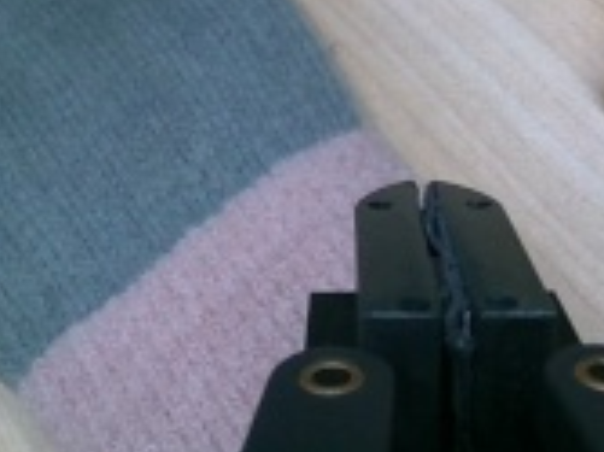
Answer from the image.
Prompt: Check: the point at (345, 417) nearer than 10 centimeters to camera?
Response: yes

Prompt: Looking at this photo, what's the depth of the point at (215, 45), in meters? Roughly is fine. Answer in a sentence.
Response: The point at (215, 45) lies at roughly 0.17 meters from the camera.

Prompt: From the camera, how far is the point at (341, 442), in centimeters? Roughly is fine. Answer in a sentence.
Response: Measured from the camera, the point at (341, 442) is 6 centimeters away.

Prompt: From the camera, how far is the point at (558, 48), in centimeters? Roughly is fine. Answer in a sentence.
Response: In camera coordinates, the point at (558, 48) has a depth of 17 centimeters.

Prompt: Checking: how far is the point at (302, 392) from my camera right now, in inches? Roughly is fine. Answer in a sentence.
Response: The point at (302, 392) has a depth from the camera of 3 inches.

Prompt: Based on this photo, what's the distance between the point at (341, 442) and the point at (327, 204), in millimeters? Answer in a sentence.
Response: From the point at (341, 442) to the point at (327, 204) it is 91 millimeters.

